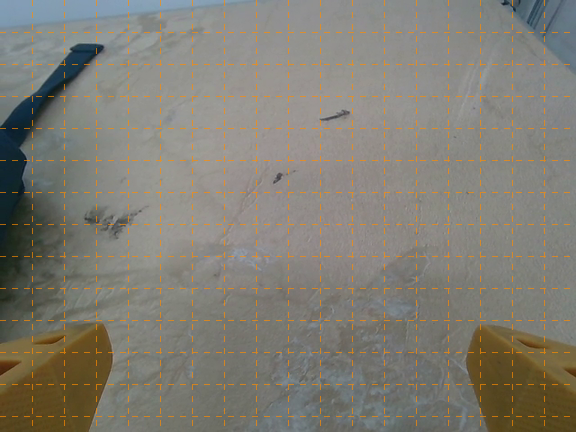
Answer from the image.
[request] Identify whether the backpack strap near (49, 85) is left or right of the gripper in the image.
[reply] Left.
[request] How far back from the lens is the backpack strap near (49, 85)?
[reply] The backpack strap near (49, 85) sits about 276 millimeters away.
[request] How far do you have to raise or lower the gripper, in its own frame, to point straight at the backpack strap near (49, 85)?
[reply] Looks like 44 millimeters up.
